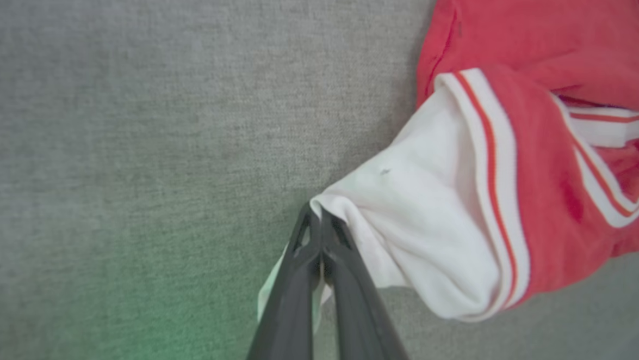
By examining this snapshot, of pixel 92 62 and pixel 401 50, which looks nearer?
pixel 92 62

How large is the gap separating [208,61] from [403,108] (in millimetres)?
78

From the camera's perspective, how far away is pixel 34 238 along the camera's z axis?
78mm

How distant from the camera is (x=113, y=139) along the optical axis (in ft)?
0.278

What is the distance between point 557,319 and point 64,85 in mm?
231

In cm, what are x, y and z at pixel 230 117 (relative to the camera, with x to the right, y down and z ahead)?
(-3.2, -2.2, 9.4)

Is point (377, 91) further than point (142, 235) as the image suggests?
Yes

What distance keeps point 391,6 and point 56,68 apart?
0.420ft

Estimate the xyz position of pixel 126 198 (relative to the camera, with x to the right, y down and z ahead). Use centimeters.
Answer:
(-6.1, 0.6, 8.5)

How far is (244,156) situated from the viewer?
0.094 metres

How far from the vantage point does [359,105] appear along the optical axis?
0.347ft

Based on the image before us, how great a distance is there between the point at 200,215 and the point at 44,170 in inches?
1.91

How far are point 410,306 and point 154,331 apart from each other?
9.3 centimetres

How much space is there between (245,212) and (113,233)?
0.133 feet

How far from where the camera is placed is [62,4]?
0.085m

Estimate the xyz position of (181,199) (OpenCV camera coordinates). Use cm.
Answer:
(-4.5, 0.6, 8.9)

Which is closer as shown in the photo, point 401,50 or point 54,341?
point 54,341

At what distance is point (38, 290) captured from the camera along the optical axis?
0.078 meters

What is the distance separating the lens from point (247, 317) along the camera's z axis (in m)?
0.093

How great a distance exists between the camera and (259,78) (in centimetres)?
9.7

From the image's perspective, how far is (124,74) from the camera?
0.087 meters
